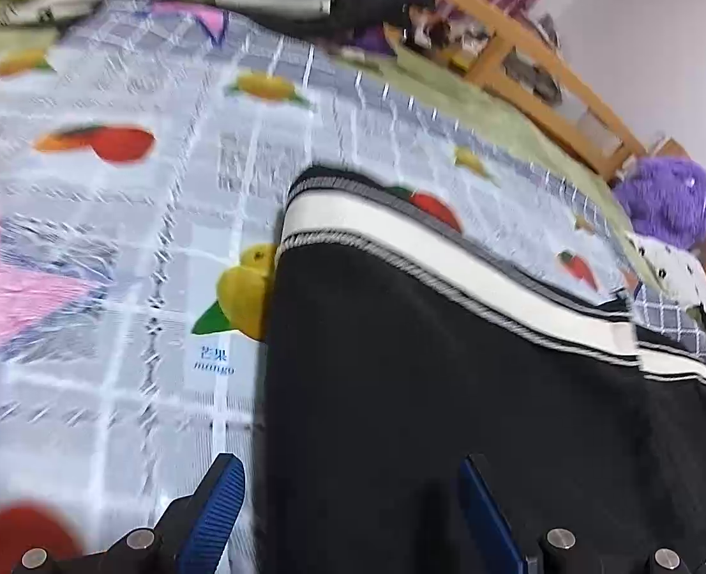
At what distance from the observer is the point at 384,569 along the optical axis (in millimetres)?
102

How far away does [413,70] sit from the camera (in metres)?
0.744

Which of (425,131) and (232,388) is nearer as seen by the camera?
(232,388)

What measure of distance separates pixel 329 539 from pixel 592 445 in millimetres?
164

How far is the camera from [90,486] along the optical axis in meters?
0.091

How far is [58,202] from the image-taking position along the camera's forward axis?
15.9 centimetres

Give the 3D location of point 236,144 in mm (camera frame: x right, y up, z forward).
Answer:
(-80, 103, 257)

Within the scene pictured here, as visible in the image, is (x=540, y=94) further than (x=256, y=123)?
Yes

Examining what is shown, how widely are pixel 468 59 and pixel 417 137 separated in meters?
1.465

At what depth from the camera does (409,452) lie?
5.23 inches

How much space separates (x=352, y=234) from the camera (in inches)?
7.41

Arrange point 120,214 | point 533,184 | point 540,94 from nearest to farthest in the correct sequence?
point 120,214 < point 533,184 < point 540,94

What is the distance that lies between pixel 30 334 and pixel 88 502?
69mm

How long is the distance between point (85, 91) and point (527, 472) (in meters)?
0.385

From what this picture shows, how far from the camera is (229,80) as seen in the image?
31.1cm

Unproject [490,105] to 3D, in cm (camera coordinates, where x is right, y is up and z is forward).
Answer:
(33.8, 47.0, 87.8)

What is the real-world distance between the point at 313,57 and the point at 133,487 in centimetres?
52.0

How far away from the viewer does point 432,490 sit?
12.7 cm

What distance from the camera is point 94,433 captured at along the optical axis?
10.3 centimetres

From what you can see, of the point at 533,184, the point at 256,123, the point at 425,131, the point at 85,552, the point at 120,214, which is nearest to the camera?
the point at 85,552

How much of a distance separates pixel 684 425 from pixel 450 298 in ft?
1.272

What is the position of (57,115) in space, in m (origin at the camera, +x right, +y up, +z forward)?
(-0.204, 0.134, 0.201)

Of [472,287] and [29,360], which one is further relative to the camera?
[472,287]
